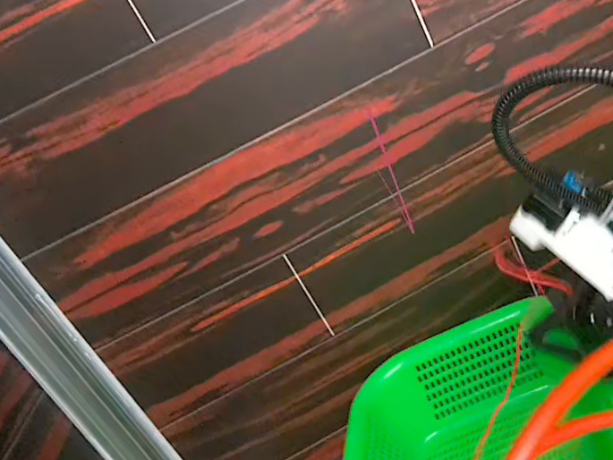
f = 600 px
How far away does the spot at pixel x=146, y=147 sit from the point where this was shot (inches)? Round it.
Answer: It's about 24 in away.
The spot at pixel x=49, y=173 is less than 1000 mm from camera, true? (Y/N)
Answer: Y
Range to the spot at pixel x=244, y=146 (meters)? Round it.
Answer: I'd say 0.60 m.
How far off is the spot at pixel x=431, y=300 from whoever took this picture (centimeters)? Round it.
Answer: Close to 67 cm.
